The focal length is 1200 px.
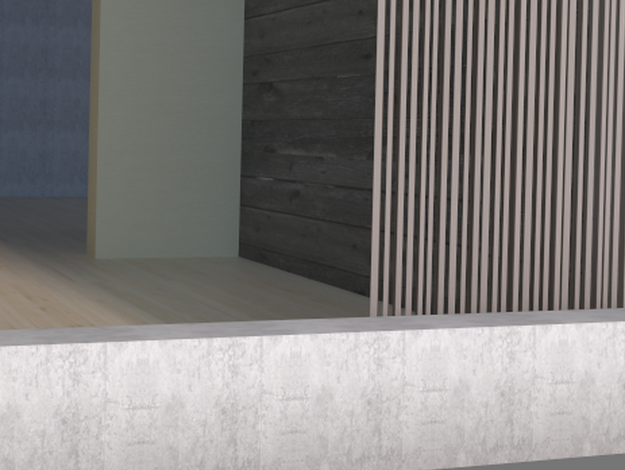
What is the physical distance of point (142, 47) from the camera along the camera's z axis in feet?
20.2

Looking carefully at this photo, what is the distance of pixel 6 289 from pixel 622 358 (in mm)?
2858

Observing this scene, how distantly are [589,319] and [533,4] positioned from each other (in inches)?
30.4

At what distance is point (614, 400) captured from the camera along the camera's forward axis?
2.89 metres

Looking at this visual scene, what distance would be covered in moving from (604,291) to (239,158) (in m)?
3.56

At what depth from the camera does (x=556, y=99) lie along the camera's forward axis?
303 centimetres

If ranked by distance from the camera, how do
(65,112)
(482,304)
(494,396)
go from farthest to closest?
1. (65,112)
2. (482,304)
3. (494,396)

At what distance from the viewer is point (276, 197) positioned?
19.6 ft

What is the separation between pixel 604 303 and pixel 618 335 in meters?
0.24

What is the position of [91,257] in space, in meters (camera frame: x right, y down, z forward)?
(-1.16, 0.12, 6.23)

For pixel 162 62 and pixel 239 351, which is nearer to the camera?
pixel 239 351

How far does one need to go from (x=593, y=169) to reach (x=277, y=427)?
3.59ft

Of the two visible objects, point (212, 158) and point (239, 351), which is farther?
point (212, 158)

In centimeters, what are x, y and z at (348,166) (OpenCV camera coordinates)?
(16, -30, 521)

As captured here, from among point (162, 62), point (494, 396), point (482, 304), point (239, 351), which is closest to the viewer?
point (239, 351)

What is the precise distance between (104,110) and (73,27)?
17.8 ft

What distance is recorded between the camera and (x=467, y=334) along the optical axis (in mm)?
2714

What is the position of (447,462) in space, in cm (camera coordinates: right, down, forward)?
(30, 50, 272)

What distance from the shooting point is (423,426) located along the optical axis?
8.82 ft

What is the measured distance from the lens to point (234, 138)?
6.41m

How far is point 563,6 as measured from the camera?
2987mm

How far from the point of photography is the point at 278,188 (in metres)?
5.95

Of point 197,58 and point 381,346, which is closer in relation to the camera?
point 381,346
